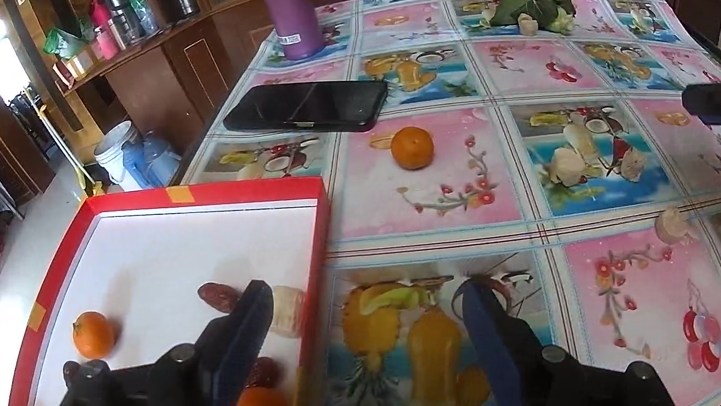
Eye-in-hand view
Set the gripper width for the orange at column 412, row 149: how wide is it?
roughly 3.2 centimetres
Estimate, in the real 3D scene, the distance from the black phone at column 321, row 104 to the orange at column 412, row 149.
roughly 12.8 centimetres
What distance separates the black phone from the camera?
roughly 32.3 centimetres
